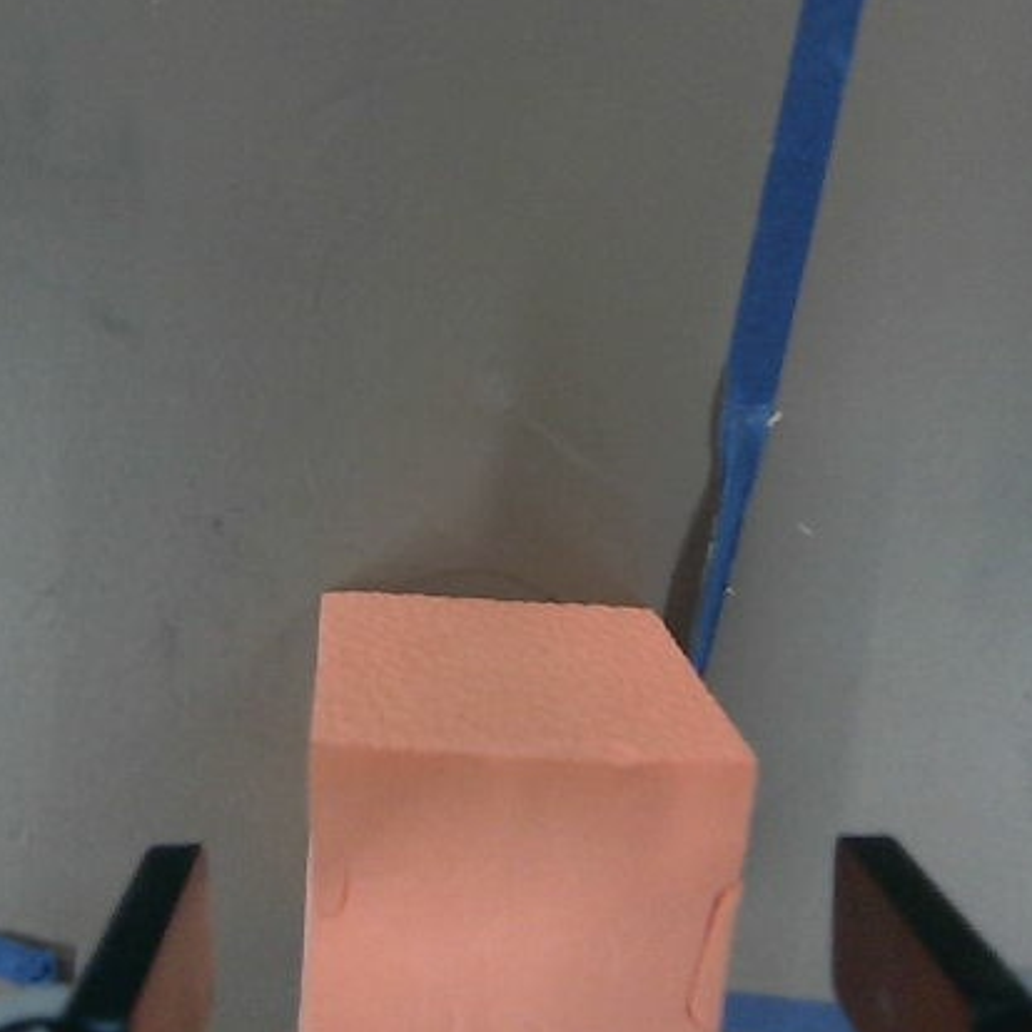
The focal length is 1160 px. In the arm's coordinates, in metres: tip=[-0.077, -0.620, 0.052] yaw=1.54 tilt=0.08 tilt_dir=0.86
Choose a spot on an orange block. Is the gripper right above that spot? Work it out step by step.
Orange block: at (537, 783)
Spot straight below the gripper: (514, 880)
Error right in the picture: about 0.002 m
Error up in the picture: about 0.018 m
Picture right, in the arm's axes = (cos(yaw), sin(yaw)) = (cos(1.54), sin(1.54)) = (0.031, 1.000)
Picture up, in the arm's axes = (-sin(yaw), cos(yaw)) = (-1.000, 0.031)
Move = error right * picture right + error up * picture up = 0.002 * (0.031, 1.000) + 0.018 * (-1.000, 0.031) = (-0.018, 0.003) m
Goal = tip + move = (-0.077, -0.620) + (-0.018, 0.003) = (-0.095, -0.617) m
Distance to move = sqrt((-0.018)^2 + 0.003^2) = 0.018 m
Lined up (within 0.02 m)? 0.018 < 0.02, so yes
